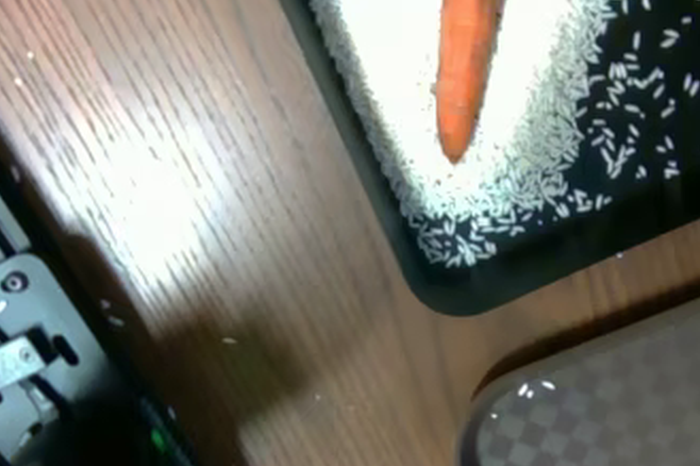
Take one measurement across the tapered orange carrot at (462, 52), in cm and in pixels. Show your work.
True size ~ 2.2 cm
Edge pixels: (440, 51), (493, 55)
Size in the image = sqrt((493 - 440)**2 + (55 - 51)**2) = 53 px
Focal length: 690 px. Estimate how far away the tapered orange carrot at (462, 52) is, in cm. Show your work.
Distance from the camera = focal length * true size / size in the image = 690 * 2.2 / 53 = 28.6 cm
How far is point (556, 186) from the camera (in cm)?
31.5
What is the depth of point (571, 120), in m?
0.305
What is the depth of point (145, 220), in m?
0.313
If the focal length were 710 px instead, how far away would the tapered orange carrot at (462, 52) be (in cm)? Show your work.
Distance from the camera = focal length * true size / size in the image = 710 * 2.2 / 53 = 29.5 cm
